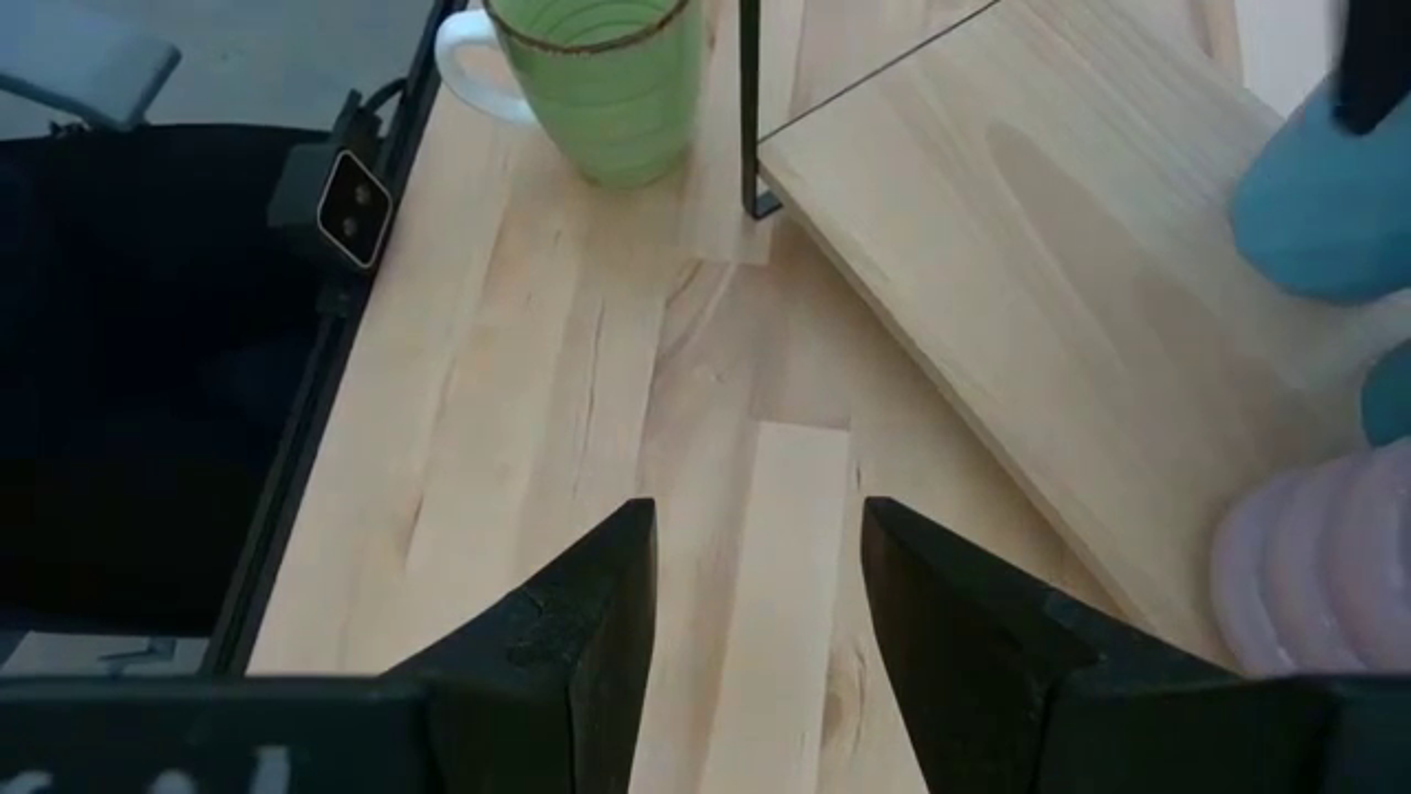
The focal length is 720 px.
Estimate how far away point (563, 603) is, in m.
0.07
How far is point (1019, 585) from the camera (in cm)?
7.5
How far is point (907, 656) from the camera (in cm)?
8.8
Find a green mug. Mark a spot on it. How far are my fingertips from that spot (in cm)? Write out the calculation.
Where the fingertips would meet: pixel (769, 523), depth ≈ 10.9 cm
Green mug: pixel (605, 54), depth ≈ 27.1 cm
Ahead = object depth - fingertip depth = 27.1 - 10.9 = 16.2 cm
Right of the fingertips ≈ -4.7 cm
Down from the fingertips ≈ -15.1 cm
Straight-line distance = √(ahead² + right² + down²) = √(16.2² + (-4.7)² + (-15.1)²) = 22.6 cm
